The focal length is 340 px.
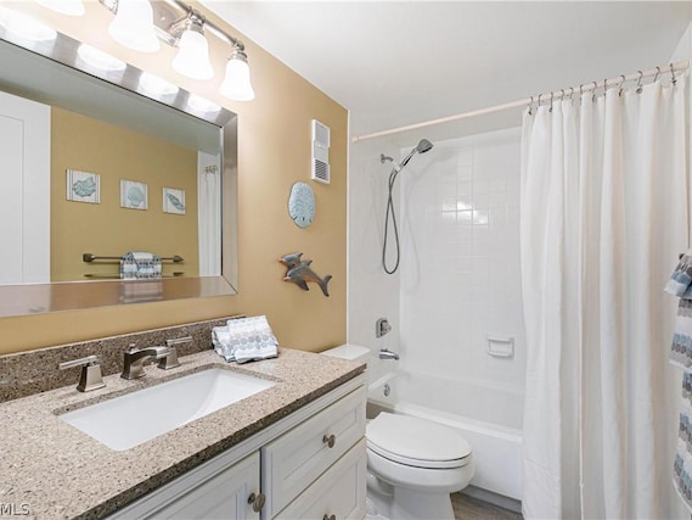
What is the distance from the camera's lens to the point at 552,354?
1.60 m

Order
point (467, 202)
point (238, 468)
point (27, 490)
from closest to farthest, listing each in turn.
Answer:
1. point (27, 490)
2. point (238, 468)
3. point (467, 202)

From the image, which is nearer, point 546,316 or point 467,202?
point 546,316

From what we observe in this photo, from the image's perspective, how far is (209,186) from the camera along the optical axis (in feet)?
4.22

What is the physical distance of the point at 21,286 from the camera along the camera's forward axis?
809 mm

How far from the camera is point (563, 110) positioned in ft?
5.32

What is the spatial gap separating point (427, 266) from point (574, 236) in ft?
4.14

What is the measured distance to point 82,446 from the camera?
0.60 m

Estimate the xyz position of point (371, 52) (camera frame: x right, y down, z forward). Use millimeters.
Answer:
(113, -940, 1553)

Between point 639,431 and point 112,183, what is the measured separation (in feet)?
7.13

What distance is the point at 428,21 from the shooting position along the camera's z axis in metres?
1.35

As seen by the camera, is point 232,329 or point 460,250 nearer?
point 232,329

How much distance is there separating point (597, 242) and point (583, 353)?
0.50 metres

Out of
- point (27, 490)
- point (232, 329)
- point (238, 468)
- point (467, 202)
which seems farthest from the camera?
point (467, 202)

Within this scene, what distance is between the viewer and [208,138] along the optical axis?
1.29 metres

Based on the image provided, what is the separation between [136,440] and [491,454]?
184cm

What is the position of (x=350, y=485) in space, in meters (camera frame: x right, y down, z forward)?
(0.01, 0.73, 1.10)

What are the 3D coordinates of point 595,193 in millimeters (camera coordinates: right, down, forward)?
(1130, -304, 1597)

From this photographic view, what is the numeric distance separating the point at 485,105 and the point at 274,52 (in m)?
1.33

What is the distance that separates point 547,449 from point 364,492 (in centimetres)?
96

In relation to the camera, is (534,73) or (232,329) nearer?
(232,329)

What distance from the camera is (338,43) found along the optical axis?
1475mm

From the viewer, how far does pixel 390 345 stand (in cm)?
269
